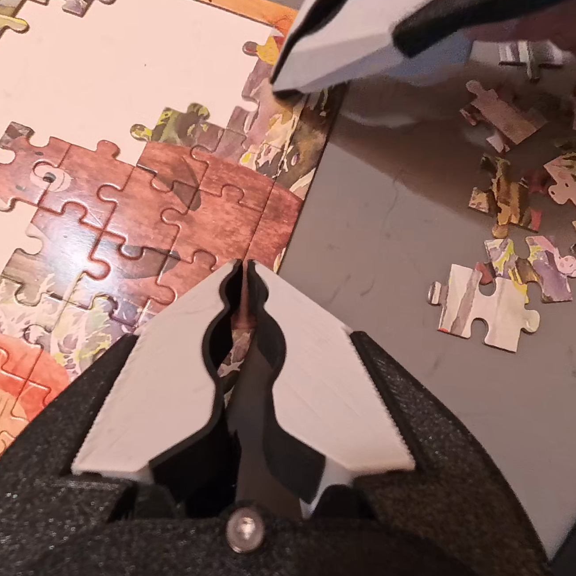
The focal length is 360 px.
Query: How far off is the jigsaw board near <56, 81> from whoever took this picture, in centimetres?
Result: about 16.6 centimetres
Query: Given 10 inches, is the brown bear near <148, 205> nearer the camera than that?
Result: yes
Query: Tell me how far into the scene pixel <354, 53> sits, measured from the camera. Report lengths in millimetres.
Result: about 136 millimetres
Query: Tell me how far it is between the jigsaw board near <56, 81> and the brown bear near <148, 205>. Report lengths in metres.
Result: about 0.082 metres
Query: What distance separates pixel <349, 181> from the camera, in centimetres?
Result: about 17.5 centimetres
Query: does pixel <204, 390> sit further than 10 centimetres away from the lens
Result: no
